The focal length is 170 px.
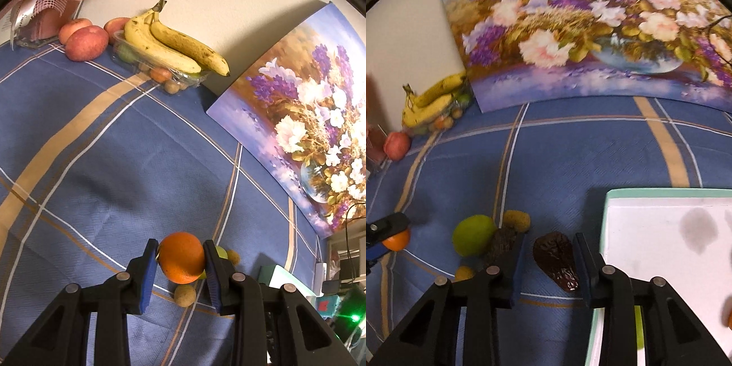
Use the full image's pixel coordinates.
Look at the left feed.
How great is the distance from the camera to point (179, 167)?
0.750ft

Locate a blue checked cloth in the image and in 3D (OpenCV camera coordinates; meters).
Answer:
(91, 158), at (-0.100, -0.029, 0.171)

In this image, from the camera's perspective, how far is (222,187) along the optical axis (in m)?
0.257

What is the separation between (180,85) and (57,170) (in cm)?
24.1

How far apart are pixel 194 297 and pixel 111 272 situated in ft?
0.298

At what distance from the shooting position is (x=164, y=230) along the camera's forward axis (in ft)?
0.614

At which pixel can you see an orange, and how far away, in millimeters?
(181, 261), 94 millimeters

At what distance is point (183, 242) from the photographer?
0.332 ft

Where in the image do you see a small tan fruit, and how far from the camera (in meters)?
(184,295), 0.151 meters

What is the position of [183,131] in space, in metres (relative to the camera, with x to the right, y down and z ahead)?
(0.002, -0.080, 0.259)

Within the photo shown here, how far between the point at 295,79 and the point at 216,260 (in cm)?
31.8

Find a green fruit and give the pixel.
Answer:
(222, 251)

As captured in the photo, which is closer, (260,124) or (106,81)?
(106,81)

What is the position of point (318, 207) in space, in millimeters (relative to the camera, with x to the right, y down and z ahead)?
(387, 60, 379)

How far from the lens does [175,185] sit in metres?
0.215

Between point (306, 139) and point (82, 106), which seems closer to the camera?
point (82, 106)

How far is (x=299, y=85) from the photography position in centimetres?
22.0

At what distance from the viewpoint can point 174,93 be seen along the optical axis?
0.278 m

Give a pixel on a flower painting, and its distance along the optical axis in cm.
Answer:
(316,121), 24.9 cm

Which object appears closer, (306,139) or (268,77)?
(268,77)

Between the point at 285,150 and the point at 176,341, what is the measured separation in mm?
383

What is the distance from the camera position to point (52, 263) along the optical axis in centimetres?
11.3
